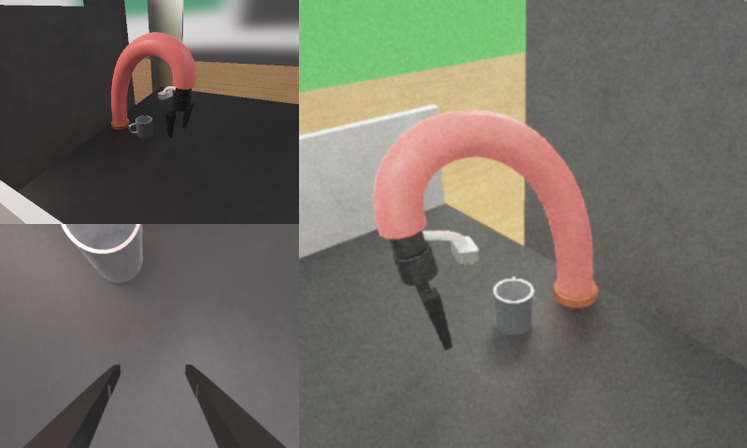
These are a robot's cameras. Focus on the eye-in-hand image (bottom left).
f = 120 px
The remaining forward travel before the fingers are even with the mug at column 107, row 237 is 8.2 centimetres.
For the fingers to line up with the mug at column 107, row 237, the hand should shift 6.5 centimetres to the left.
